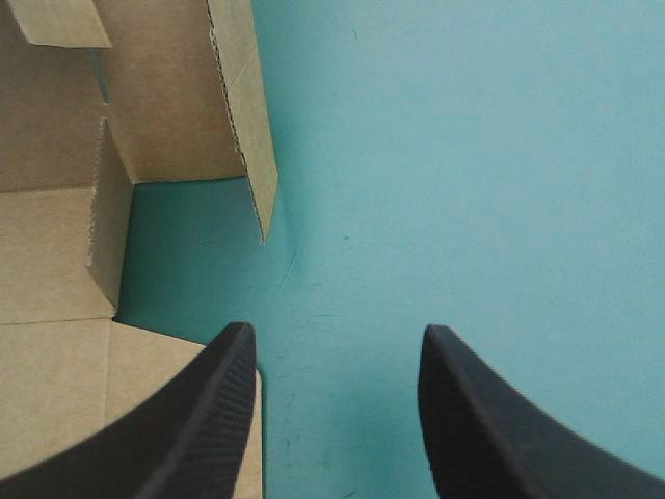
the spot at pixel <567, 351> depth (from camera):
0.322 metres
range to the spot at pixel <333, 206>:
0.362 metres
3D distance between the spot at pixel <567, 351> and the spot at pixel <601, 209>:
0.100 metres
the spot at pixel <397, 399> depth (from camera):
0.317 metres
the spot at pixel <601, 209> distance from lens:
0.349 metres
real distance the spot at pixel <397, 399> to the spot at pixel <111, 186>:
0.227 metres
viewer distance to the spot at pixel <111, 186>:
0.336 metres
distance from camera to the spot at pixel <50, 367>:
0.336 metres
